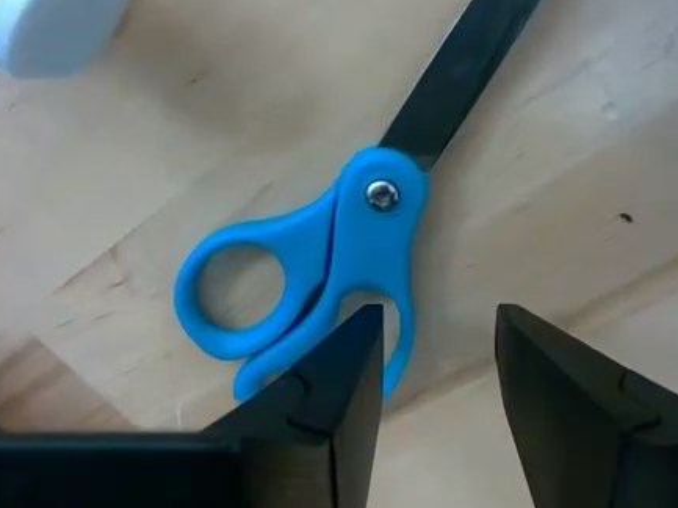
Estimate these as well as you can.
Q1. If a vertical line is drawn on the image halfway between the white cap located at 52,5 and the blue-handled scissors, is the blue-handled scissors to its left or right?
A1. Right

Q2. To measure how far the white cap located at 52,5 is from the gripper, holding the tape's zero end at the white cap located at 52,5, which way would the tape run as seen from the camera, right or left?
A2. Right

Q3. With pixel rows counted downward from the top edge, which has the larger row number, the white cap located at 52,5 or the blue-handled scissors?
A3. The blue-handled scissors

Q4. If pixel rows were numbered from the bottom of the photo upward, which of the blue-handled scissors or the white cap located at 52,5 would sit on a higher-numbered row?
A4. The white cap

